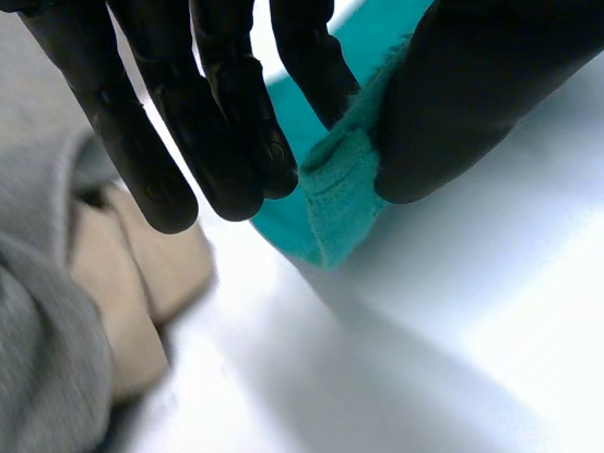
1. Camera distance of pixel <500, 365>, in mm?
203 mm
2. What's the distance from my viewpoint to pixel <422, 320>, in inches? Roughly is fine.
9 in
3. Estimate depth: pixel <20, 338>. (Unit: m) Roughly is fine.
0.21 m
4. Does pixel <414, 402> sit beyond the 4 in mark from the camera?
yes
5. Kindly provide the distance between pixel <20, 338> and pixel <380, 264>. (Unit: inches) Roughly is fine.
8 in
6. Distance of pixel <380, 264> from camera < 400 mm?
yes
